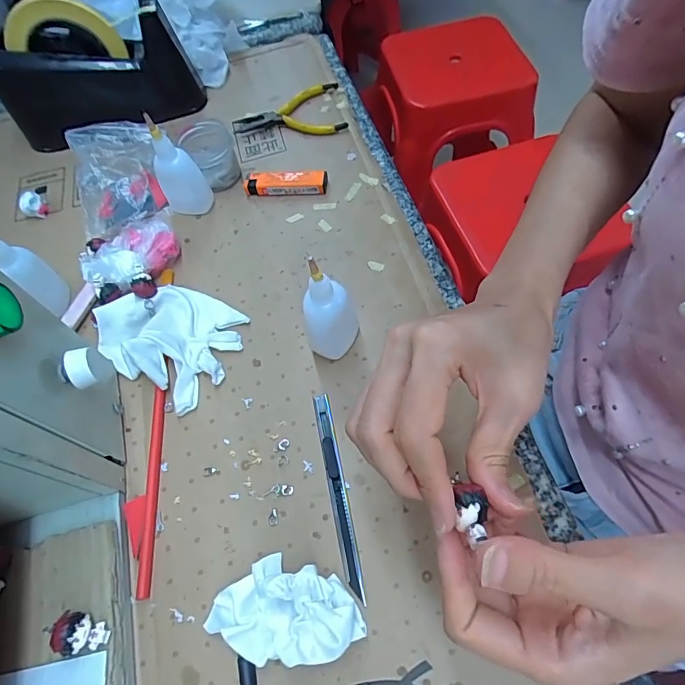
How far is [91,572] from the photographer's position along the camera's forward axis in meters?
0.286

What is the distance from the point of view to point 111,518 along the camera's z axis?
30.5 centimetres

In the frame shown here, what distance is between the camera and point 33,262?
0.385 meters

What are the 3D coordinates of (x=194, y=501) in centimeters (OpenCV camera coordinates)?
(-10.3, 11.1, 31.6)

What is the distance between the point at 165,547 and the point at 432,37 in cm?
116.3

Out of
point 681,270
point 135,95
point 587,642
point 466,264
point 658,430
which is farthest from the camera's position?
point 466,264

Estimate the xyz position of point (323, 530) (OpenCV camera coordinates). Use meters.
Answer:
(-0.013, 0.124, 0.298)

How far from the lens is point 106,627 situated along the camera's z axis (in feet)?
0.875

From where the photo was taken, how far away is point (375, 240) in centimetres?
40.9

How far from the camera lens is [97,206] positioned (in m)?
0.456

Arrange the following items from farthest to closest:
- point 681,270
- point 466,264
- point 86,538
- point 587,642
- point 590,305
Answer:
point 466,264 > point 590,305 > point 86,538 > point 681,270 > point 587,642

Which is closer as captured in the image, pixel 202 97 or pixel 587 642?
pixel 587 642

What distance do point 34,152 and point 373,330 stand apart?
0.488 m

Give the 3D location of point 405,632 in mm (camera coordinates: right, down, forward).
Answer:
(37, 170, 266)

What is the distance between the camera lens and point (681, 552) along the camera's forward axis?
16.9cm

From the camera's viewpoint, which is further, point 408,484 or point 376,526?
point 376,526

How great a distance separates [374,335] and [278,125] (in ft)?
0.952

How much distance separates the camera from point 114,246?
0.397 meters

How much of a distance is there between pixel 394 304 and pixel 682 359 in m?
0.199

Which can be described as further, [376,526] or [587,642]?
[376,526]

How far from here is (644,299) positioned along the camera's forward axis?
0.798ft

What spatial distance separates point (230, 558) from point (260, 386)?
122mm

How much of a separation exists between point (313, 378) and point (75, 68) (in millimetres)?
441
